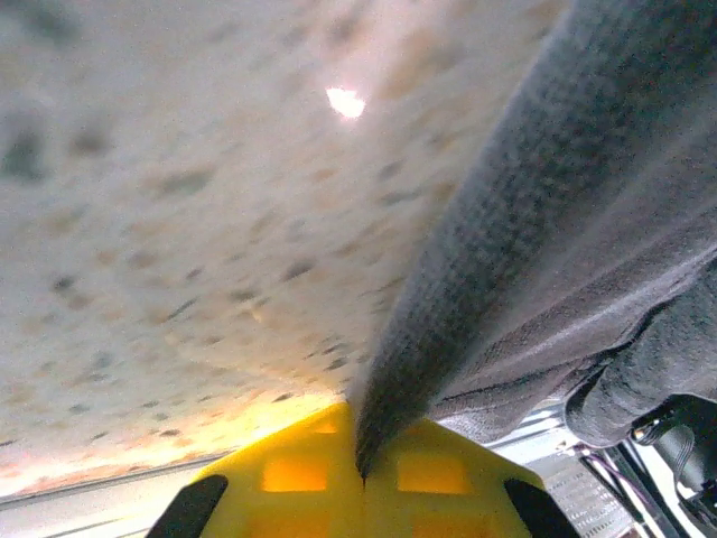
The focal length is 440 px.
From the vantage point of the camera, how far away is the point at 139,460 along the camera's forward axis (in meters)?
0.079

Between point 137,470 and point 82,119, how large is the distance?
7.5 centimetres

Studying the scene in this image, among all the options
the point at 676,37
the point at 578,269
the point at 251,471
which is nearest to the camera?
the point at 676,37

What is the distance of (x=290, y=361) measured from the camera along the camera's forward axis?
0.072 meters

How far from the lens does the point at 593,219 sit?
6.1 cm

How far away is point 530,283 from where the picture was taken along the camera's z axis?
6.9cm

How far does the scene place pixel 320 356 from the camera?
0.247 feet

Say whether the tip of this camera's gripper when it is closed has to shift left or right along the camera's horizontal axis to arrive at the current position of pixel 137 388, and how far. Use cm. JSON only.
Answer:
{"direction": "left", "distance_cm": 3.2}

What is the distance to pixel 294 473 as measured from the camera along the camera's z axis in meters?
0.071

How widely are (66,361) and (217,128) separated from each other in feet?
0.117

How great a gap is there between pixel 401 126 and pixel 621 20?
0.076 ft

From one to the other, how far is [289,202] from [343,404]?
0.054 meters

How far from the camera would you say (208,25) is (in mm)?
30

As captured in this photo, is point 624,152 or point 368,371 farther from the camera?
point 368,371

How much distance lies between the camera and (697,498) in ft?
1.077

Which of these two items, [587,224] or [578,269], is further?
[578,269]

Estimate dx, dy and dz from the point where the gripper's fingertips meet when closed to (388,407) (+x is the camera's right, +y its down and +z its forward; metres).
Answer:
(0.004, -0.008, -0.012)

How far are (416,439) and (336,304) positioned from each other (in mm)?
29

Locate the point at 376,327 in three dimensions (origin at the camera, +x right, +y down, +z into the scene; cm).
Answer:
(0.3, 1.0, 7.5)

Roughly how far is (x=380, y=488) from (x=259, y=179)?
4.6 centimetres

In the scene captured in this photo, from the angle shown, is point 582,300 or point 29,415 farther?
point 582,300

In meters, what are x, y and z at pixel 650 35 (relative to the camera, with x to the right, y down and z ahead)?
(0.029, -0.023, 0.043)

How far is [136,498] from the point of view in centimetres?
9.3

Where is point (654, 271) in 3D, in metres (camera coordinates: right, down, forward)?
(0.071, 0.001, 0.104)

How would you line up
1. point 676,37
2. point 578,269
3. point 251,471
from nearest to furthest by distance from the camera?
1. point 676,37
2. point 251,471
3. point 578,269

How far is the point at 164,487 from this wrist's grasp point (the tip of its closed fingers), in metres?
0.045
